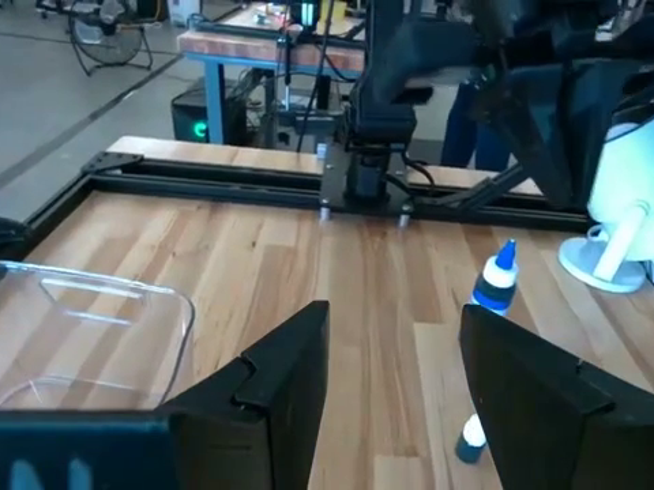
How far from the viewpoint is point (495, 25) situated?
23.7 cm

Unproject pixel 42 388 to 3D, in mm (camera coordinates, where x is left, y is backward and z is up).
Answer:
(221, -361, -113)

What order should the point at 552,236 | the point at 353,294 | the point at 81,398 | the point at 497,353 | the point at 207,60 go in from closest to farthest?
the point at 497,353 → the point at 81,398 → the point at 353,294 → the point at 552,236 → the point at 207,60

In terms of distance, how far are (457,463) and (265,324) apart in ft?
0.693

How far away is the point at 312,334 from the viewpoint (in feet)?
0.278

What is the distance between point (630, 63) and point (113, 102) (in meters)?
3.734

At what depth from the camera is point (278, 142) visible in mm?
2458

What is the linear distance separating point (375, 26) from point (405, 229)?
25.1 cm

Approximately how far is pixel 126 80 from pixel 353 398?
163.70 inches

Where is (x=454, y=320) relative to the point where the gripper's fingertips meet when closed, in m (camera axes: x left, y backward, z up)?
(-0.114, -0.342, -0.059)

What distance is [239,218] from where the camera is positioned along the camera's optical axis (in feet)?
1.928

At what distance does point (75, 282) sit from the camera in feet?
1.526

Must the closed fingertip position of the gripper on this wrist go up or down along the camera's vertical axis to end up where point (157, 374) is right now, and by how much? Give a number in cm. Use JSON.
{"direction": "down", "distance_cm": 8.8}

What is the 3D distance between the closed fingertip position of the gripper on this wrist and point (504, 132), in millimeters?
189

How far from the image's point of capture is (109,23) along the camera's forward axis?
4299 millimetres

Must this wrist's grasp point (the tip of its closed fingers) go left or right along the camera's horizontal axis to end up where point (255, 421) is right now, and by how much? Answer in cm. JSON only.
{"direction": "left", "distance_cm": 2.8}

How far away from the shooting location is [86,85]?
12.048 ft

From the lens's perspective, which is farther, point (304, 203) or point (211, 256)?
point (304, 203)

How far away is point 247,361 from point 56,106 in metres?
3.796

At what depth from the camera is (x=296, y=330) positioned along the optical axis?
87mm

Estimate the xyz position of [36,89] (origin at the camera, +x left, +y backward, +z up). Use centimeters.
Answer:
(218.3, -350.1, 117.6)

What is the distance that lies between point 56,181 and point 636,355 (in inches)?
103.96

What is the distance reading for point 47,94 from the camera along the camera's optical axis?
3415 mm

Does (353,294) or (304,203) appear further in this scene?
(304,203)

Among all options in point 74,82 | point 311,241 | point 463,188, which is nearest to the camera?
point 311,241

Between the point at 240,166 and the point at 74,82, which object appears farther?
the point at 74,82

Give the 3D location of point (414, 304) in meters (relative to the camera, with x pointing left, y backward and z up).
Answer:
(-0.095, -0.469, -0.064)
